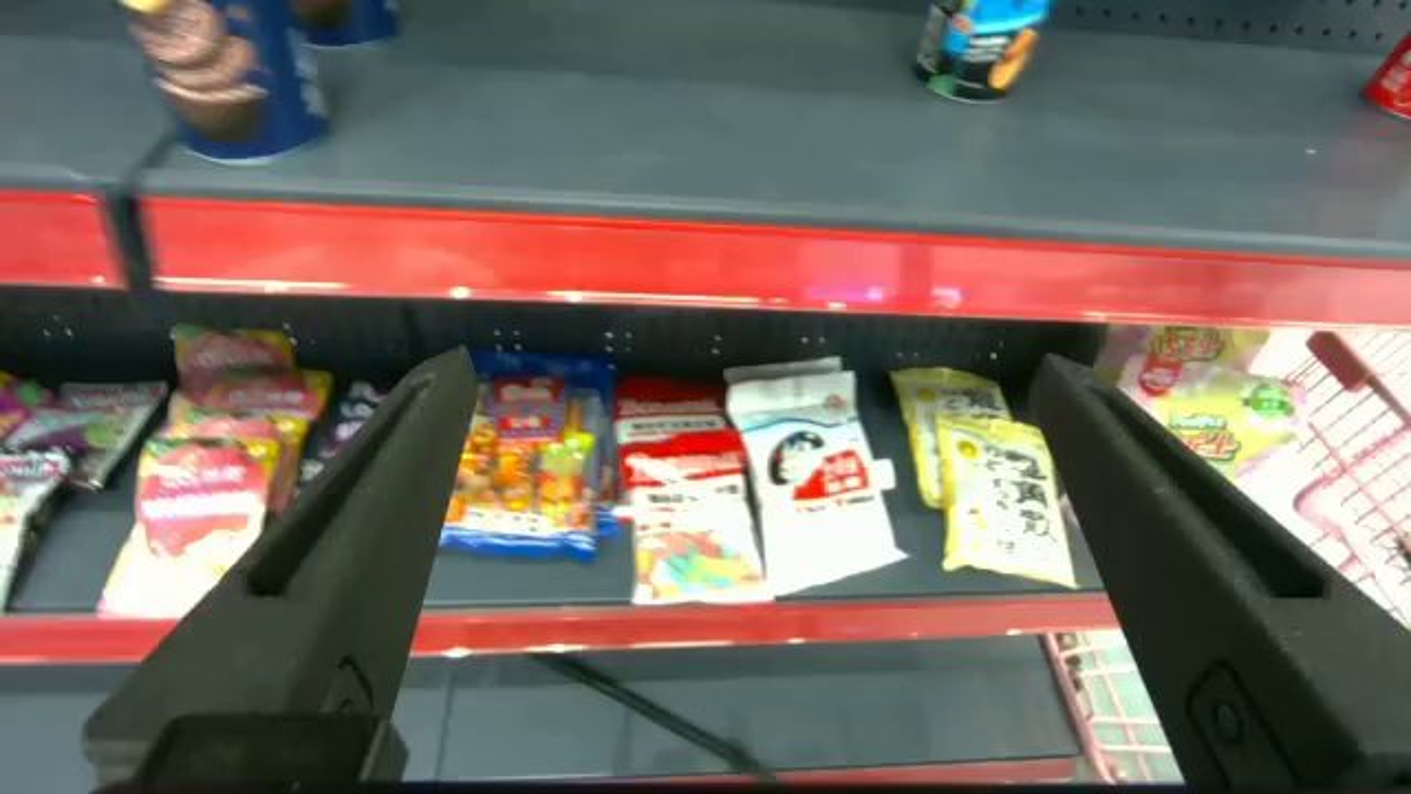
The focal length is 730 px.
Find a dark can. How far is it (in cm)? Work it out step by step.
Location: (223, 45)
Edge pixels: (161, 90), (303, 43)
Span in the image = sqrt((303 - 161)^2 + (90 - 43)^2) = 150 px
Real span ≈ 6.2 cm
Distance = focal length * real span / span in the image = 730 * 6.2 / 150 = 30.2 cm
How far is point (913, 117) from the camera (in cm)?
44.0
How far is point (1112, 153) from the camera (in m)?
0.431
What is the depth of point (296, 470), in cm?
68.1
